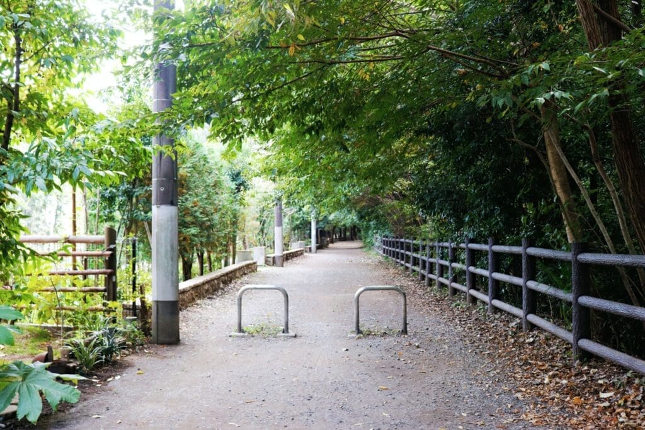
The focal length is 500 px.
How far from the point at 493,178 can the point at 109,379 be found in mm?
6426

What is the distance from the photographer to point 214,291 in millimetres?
13672

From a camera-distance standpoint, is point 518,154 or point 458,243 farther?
point 458,243

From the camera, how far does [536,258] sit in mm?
7777

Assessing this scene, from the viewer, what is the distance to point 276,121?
20.4 feet

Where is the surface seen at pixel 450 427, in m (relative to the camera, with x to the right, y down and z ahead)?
(1.13, 1.88, 4.45)

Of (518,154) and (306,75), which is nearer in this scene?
(306,75)

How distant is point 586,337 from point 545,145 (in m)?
2.85

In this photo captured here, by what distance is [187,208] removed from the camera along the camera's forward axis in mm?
16234

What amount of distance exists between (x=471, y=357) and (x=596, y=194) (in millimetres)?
2903

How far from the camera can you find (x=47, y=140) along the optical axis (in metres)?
3.53

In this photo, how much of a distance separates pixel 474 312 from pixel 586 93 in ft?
20.9

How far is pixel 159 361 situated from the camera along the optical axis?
682cm

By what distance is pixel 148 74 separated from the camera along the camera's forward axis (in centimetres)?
573

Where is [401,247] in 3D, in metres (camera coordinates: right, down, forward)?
(3.45, 1.40, 21.94)

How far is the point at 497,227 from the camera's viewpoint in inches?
355

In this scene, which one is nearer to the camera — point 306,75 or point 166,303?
point 306,75

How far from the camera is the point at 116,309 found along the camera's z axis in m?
7.82

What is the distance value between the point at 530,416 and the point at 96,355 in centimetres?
492

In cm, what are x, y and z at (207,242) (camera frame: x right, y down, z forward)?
(-410, 99, 1789)

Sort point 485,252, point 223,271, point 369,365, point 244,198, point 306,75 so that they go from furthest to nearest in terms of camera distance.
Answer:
point 244,198 → point 223,271 → point 485,252 → point 369,365 → point 306,75

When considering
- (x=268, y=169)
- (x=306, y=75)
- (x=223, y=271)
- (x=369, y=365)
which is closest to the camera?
(x=306, y=75)

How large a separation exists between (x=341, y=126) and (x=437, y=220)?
765 centimetres
